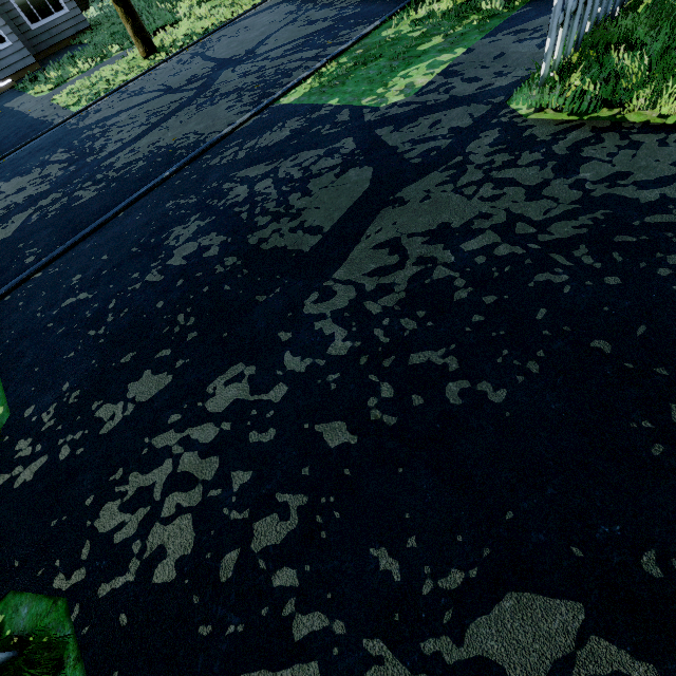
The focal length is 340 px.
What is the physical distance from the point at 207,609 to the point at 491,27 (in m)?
7.53

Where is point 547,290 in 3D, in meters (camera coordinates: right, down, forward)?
(1.37, -0.31, 2.21)

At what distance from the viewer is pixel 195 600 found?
1762 mm

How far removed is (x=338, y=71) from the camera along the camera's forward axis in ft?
19.0

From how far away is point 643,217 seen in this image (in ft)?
7.63

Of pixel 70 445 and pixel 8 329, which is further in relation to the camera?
pixel 8 329

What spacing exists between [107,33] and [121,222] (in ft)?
56.5

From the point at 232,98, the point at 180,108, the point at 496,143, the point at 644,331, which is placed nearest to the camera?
the point at 644,331

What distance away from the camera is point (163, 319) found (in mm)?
3199

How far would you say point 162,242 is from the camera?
4074 millimetres

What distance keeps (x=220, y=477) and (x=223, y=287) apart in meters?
1.79

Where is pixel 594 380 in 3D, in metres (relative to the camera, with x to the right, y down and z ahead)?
(1.37, 0.23, 1.81)

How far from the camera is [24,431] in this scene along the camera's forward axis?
2.85 m

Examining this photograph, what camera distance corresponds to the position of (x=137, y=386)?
2.80m

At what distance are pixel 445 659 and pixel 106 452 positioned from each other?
97.5 inches

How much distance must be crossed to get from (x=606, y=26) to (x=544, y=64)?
1.08 meters

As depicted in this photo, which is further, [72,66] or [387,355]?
[72,66]

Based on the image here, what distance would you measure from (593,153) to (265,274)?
3006 mm

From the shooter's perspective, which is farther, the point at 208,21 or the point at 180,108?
the point at 208,21

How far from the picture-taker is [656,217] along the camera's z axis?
90.3 inches

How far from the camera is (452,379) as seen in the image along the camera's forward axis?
80.7 inches

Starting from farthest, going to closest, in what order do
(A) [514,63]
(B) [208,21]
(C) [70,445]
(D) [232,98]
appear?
(B) [208,21]
(D) [232,98]
(A) [514,63]
(C) [70,445]

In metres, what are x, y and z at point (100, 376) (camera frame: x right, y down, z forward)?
(-2.09, 0.34, 2.98)
